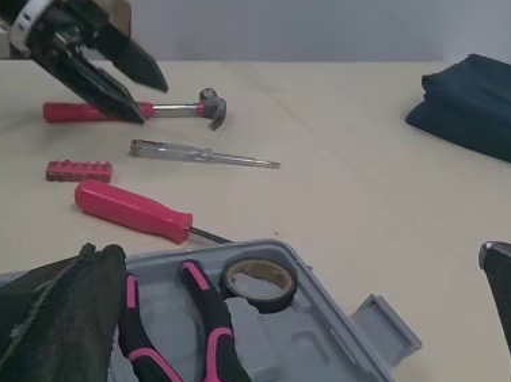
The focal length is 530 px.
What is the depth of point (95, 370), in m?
0.082
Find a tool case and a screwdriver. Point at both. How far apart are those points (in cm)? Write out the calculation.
Tool case: at (319, 363), depth ≈ 26.0 cm
Screwdriver: at (111, 203), depth ≈ 35.8 cm
Offset across the image ≈ 15.2 cm
Depth offset = 35.8 - 26.0 = 9.8 cm
Straight-line distance = √(offset across the image² + depth offset²) = √(15.2² + 9.8²) = 18.1 cm
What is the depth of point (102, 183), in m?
0.370
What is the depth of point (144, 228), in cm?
35.6
